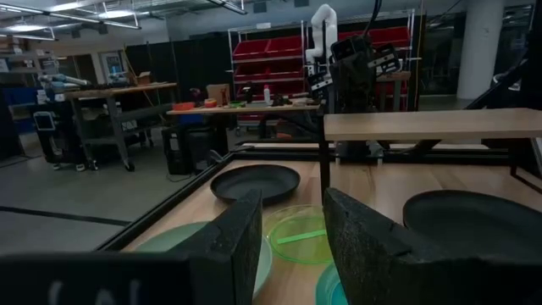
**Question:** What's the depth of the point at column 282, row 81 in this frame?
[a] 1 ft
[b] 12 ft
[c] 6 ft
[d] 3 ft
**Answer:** [b]

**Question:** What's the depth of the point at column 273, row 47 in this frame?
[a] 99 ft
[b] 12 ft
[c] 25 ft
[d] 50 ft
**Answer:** [b]

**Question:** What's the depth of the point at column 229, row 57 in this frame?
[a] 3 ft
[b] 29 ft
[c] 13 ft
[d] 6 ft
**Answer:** [c]

